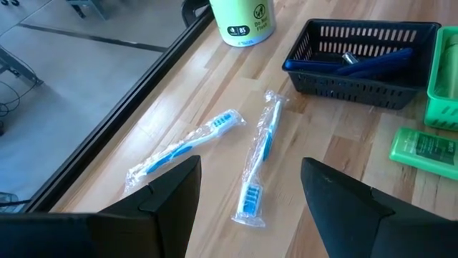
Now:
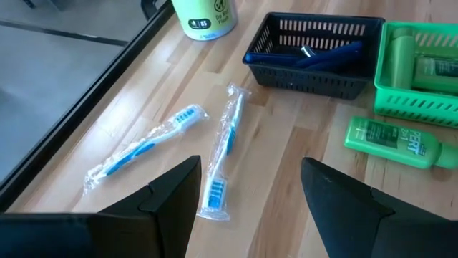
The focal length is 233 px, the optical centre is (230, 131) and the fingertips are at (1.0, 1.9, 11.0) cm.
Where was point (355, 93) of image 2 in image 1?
[403, 103]
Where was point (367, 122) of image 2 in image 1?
[417, 134]
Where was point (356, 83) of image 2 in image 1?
[404, 92]
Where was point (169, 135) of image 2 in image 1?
[206, 139]
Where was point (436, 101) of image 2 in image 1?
out of view
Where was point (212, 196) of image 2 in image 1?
[248, 201]
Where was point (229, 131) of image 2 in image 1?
[266, 137]
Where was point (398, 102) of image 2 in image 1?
[455, 114]
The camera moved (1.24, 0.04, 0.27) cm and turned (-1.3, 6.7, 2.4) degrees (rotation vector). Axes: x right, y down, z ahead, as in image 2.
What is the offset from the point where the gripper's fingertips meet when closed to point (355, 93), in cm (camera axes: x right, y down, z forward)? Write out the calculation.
Match in image 1: (403, 103)
Lens distortion: small
Corrected for the turn = (403, 103) rotated by (1.3, -6.7, -2.4) degrees = (363, 94)
Parallax in x = 363 - 355 = 8 px, too small to triangulate
Estimated depth ≈ 28.0 cm
Right of the camera ≈ 15.2 cm
Down from the camera ≈ -4.6 cm
From the fingertips = (right, down, depth) - fingertips = (15.2, -4.6, 28.0) - (1.0, 1.9, 11.0) = (14.2, -6.5, 17.0) cm
Between the fingers? no
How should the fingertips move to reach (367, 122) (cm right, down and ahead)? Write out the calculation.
Match in image 1: (417, 134)
Lens distortion: small
Corrected for the turn = (417, 134) rotated by (1.3, -6.7, -2.4) degrees = (376, 122)
Parallax in x = 376 - 367 = 9 px, too small to triangulate
Estimated depth ≈ 25.4 cm
Right of the camera ≈ 15.1 cm
Down from the camera ≈ -1.0 cm
From the fingertips = (right, down, depth) - fingertips = (15.1, -1.0, 25.4) - (1.0, 1.9, 11.0) = (14.1, -2.9, 14.4) cm
Between the fingers? no
